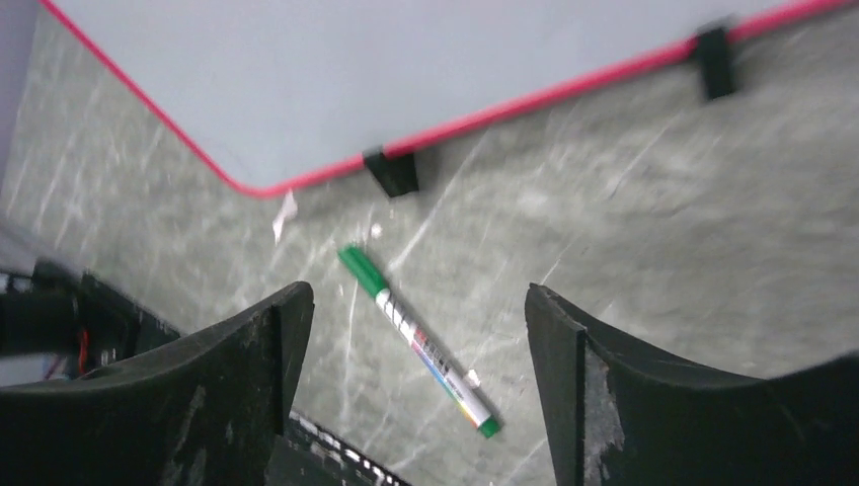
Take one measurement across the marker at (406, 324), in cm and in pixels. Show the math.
Real span ~ 13.9 cm
Edge pixels: (346, 248), (494, 434)
Apparent span = sqrt((494 - 346)**2 + (434 - 248)**2) = 238 px
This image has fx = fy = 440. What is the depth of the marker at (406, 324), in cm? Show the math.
Distance from the camera = focal length * real span / apparent span = 440 * 13.9 / 238 = 25.7 cm
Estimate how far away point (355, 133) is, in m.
0.239
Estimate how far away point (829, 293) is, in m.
0.173
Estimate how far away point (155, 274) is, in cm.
38.8
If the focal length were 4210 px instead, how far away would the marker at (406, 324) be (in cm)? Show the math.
Distance from the camera = focal length * real span / apparent span = 4210 * 13.9 / 238 = 245.9 cm
